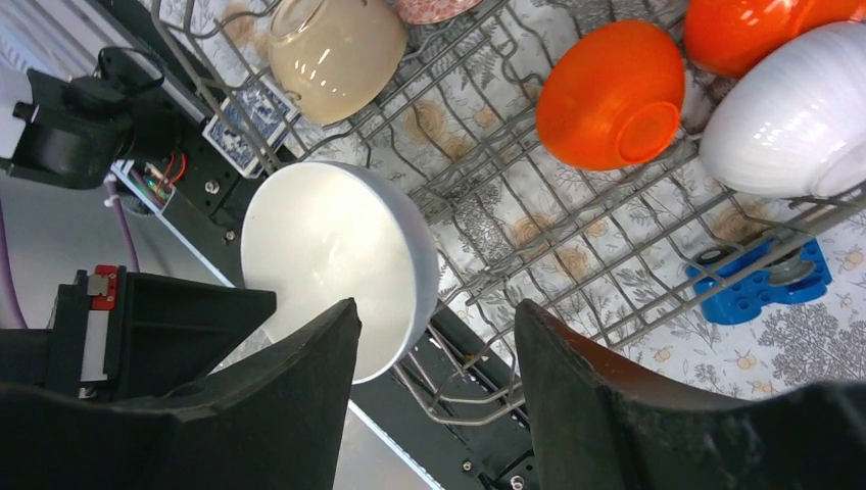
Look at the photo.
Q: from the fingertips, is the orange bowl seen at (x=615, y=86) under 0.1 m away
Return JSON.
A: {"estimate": false}
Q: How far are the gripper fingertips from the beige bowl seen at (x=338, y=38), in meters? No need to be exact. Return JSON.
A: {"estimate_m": 0.25}
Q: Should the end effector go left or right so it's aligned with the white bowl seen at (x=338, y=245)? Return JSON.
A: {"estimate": "left"}
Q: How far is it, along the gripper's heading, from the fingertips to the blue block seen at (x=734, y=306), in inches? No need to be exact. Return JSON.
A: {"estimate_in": 4}
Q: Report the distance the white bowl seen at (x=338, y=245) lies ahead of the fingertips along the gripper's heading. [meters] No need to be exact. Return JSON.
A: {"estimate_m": 0.09}
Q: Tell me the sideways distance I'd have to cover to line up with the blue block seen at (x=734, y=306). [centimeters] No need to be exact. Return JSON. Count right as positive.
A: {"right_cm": 24}
